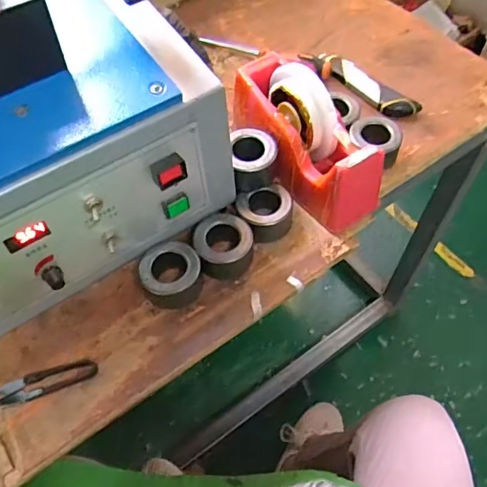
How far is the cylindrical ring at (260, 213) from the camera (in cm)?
54.1
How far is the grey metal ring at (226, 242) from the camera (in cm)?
51.6
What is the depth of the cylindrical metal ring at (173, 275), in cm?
50.2
